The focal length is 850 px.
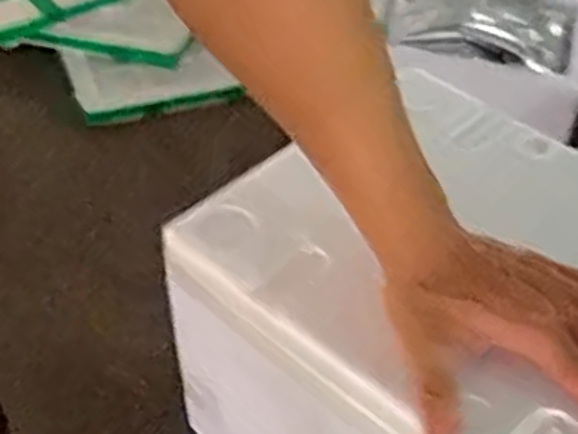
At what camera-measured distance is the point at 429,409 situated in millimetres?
429

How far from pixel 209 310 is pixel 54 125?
4.990 ft

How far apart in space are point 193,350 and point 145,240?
50.19 inches

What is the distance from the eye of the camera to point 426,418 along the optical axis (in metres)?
0.429

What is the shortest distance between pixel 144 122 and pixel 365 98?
5.234ft

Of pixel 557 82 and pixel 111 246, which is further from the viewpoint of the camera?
pixel 111 246

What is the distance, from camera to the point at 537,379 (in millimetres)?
438

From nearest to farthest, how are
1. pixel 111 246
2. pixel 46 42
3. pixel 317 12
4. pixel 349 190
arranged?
pixel 317 12, pixel 349 190, pixel 111 246, pixel 46 42

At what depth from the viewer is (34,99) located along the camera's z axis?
6.443 ft

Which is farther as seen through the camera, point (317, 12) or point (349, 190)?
point (349, 190)

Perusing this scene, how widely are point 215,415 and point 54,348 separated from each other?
1141 mm

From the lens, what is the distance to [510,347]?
0.441 meters

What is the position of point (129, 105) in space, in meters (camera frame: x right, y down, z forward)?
(-0.357, -0.245, 1.968)

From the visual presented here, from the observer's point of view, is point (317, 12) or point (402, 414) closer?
point (317, 12)

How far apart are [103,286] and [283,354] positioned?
133.8 cm

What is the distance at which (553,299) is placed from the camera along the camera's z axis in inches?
18.11

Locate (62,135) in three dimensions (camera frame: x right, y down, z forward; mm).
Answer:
(-503, -177, 1947)

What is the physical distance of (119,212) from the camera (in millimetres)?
1868

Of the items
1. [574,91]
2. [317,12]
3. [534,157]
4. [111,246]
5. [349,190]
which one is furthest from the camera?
[111,246]

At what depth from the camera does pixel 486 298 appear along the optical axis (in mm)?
447

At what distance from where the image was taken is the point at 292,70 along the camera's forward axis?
398 millimetres

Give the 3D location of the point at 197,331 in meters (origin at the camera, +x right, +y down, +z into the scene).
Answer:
(-0.061, 0.077, 0.569)

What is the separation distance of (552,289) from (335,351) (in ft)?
0.408
